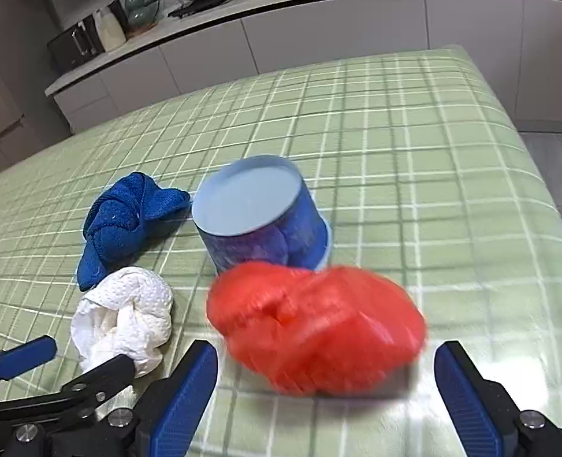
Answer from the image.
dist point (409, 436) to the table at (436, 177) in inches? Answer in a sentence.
Going straight from point (409, 436) to the table at (436, 177) covers 7.1 inches.
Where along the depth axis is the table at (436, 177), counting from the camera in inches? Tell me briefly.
The depth of the table at (436, 177) is 9.5 inches.
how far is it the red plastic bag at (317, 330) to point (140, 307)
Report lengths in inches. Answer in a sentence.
The real-world distance between the red plastic bag at (317, 330) and point (140, 307) is approximately 5.1 inches.
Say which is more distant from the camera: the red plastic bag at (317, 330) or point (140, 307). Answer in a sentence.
Between the red plastic bag at (317, 330) and point (140, 307), the object deeper in the scene is point (140, 307).
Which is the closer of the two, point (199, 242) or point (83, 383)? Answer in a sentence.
Comparing how far point (199, 242) and point (83, 383) are from the camera, the nearer is point (83, 383).
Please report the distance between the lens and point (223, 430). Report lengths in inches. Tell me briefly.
The camera depth at point (223, 430) is 6.5 inches.
